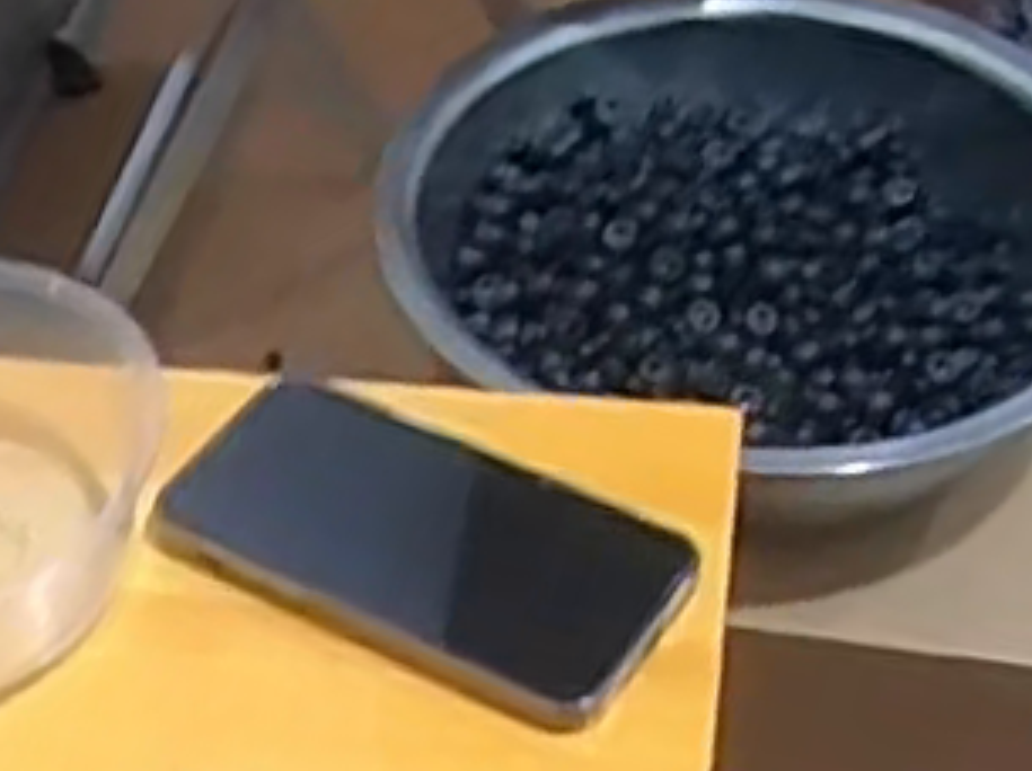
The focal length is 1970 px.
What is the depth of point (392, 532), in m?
0.555
